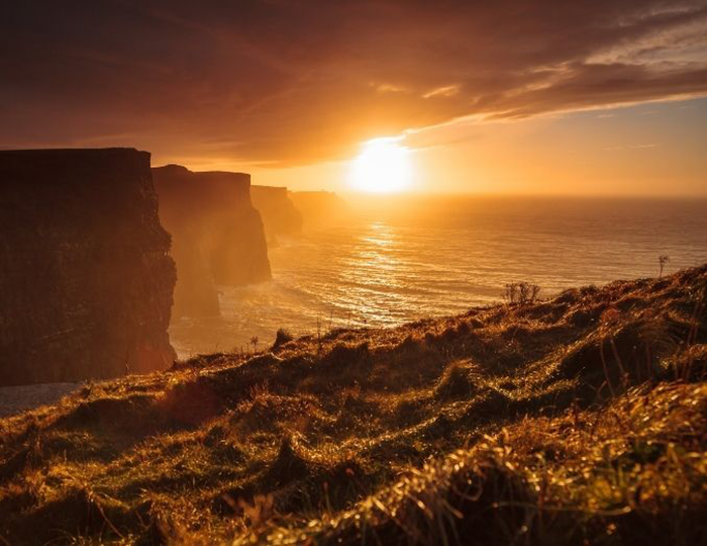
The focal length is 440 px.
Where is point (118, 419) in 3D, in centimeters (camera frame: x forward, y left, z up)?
(1270, 683, -425)

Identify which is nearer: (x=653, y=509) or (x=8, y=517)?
(x=653, y=509)

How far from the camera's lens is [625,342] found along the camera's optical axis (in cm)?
910

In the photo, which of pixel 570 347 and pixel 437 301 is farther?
pixel 437 301

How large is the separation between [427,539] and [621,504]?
1.03 metres

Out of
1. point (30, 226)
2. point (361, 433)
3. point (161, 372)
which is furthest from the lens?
point (30, 226)

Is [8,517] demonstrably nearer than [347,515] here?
No

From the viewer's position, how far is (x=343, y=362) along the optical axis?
15.7 m

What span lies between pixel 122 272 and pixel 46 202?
10470mm

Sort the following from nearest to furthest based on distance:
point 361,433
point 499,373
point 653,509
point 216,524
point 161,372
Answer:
point 653,509 < point 216,524 < point 361,433 < point 499,373 < point 161,372

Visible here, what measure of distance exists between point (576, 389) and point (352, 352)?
30.0 feet

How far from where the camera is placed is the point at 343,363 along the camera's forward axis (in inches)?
615

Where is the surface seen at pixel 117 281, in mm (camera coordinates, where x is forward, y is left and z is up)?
(50906, 27492, -1001)

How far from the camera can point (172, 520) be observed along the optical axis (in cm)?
569

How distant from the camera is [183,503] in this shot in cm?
666

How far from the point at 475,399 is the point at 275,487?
4.31 meters

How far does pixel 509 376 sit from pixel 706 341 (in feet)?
13.5

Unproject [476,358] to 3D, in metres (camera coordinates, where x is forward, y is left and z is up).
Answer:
(13.62, -3.83, -2.66)

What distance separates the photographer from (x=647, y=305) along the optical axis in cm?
1512

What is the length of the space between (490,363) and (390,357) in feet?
13.2

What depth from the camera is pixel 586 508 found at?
223 cm

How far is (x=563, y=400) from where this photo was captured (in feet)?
26.2

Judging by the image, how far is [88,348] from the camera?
4841 centimetres
